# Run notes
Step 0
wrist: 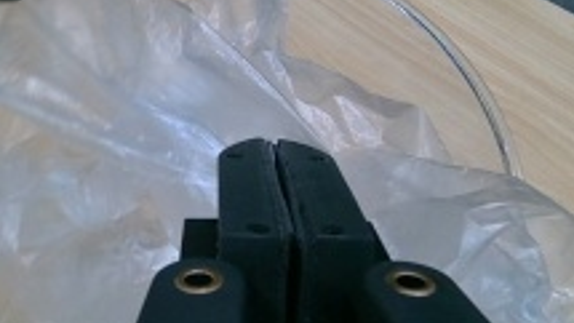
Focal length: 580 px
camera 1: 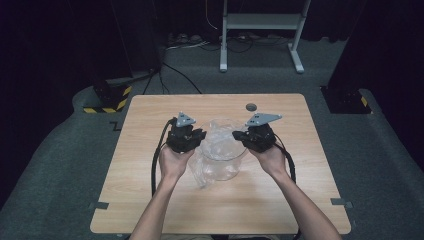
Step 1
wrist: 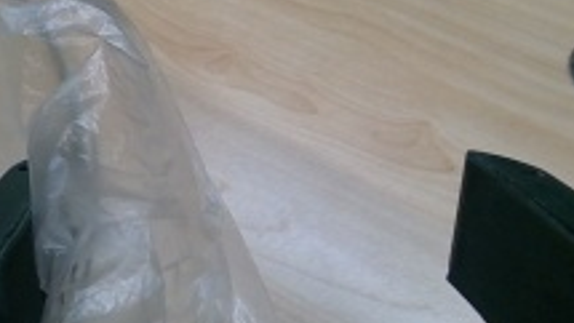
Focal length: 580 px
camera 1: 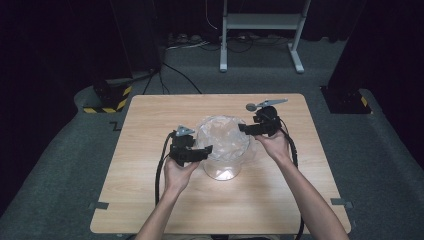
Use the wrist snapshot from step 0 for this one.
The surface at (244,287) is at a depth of 7.0 cm.
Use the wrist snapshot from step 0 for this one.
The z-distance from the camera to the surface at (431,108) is 35.9 cm.
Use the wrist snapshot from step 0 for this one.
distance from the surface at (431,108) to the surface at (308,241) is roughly 29.7 cm
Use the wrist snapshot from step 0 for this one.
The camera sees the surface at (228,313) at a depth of 6.4 cm.
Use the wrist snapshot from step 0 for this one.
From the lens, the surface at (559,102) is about 37.0 cm away.
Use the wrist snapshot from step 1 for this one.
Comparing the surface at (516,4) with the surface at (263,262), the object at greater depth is the surface at (516,4).
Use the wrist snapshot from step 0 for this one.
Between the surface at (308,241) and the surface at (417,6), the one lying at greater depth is the surface at (417,6).
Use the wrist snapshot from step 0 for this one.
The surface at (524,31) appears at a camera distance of 41.1 cm.
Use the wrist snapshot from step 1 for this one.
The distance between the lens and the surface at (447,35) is 30.4 cm.
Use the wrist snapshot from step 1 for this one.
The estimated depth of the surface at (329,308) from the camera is 23.4 cm.
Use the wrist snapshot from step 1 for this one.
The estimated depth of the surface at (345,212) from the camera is 25.5 cm.
